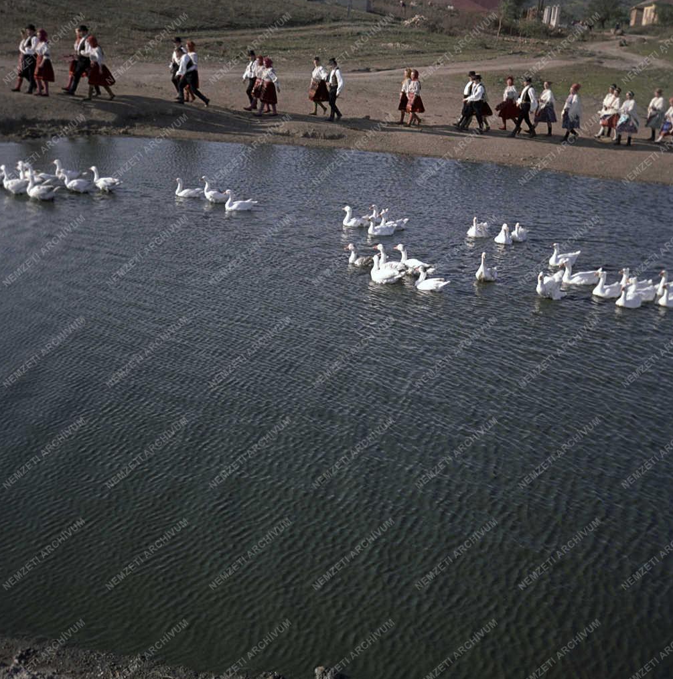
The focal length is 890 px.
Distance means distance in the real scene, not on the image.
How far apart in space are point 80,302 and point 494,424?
7175 millimetres

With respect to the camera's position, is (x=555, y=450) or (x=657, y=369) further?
(x=657, y=369)

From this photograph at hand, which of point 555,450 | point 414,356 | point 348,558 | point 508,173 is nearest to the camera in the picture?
point 348,558

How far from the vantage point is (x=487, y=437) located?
436 inches

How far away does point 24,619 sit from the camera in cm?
792

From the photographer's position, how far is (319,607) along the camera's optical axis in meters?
8.17

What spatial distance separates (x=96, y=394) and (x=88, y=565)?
350 cm

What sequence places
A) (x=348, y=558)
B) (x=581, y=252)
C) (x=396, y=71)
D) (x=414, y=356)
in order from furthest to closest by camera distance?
(x=396, y=71), (x=581, y=252), (x=414, y=356), (x=348, y=558)

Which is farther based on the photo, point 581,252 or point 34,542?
point 581,252

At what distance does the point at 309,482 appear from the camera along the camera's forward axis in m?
9.98

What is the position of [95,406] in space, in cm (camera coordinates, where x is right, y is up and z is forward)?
(-310, -86, 1138)

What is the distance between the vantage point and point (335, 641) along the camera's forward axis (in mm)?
7782

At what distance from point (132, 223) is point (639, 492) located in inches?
483

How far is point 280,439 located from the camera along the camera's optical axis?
10.8 meters

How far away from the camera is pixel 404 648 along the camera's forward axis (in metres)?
7.76

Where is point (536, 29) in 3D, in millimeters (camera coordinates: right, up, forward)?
(13184, 20437, 58331)

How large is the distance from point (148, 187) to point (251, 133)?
692 centimetres

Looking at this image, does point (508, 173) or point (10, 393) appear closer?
point (10, 393)

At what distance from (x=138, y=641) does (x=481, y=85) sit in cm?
2340

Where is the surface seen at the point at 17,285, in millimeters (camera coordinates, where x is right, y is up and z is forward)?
(-5450, 920, 15106)

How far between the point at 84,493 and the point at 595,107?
28.1 m

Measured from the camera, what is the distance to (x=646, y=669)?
25.2 ft

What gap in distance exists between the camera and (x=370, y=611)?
26.7 feet
